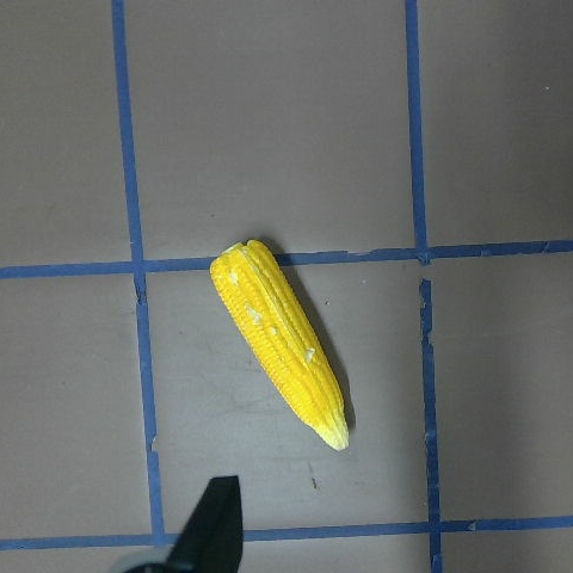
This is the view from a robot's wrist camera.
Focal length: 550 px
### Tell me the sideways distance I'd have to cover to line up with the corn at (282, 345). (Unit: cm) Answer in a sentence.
I need to move sideways to line up with the corn at (282, 345), and the move is 7.6 centimetres left.

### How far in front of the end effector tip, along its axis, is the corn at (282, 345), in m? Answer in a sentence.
Moving straight along its axis, the tool tip reaches the level of the corn at (282, 345) after 0.263 metres.

